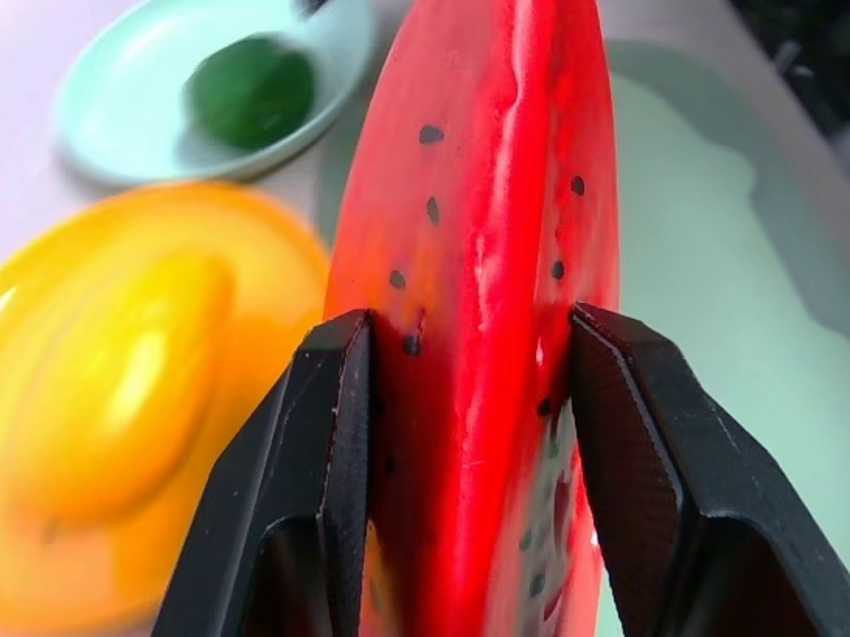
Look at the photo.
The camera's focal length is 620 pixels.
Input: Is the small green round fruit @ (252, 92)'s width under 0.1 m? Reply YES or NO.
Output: YES
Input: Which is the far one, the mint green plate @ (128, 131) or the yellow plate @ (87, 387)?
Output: mint green plate
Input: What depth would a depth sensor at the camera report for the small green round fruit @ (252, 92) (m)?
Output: 0.299
